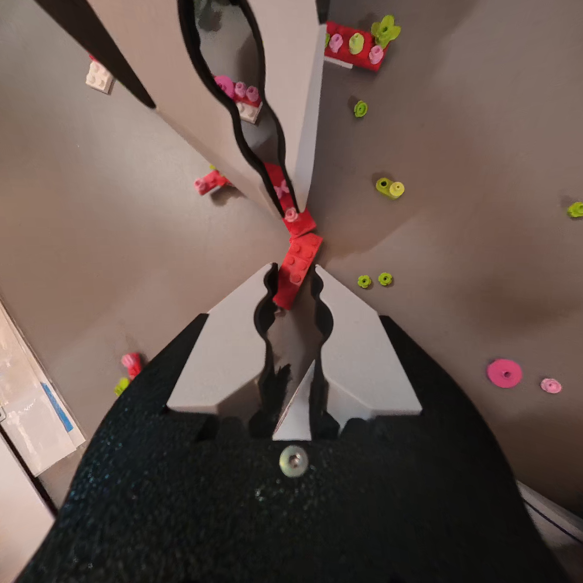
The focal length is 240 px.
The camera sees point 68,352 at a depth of 18.7cm.
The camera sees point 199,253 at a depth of 16.8cm.
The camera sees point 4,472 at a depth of 19.5cm.
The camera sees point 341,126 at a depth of 15.0cm.
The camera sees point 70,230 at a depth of 18.4cm.
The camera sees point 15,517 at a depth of 19.5cm.
